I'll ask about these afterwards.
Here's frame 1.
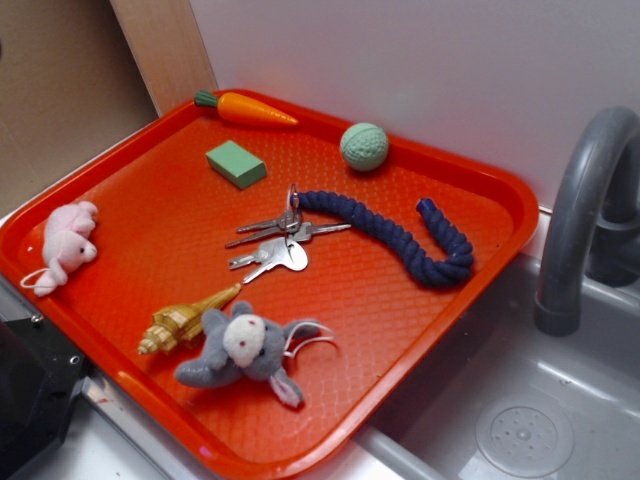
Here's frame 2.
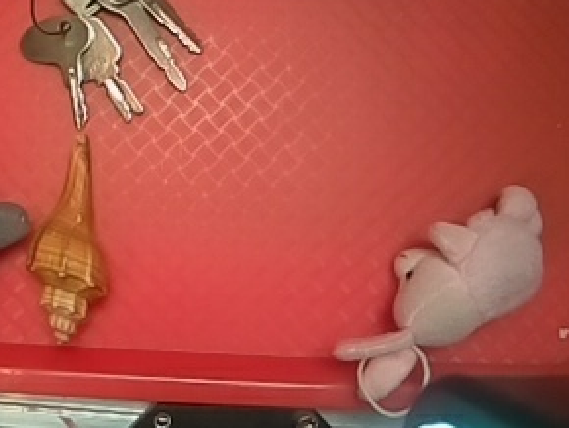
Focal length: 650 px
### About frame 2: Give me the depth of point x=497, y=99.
309mm

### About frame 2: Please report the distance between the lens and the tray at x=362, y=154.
296mm

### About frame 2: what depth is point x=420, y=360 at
276mm

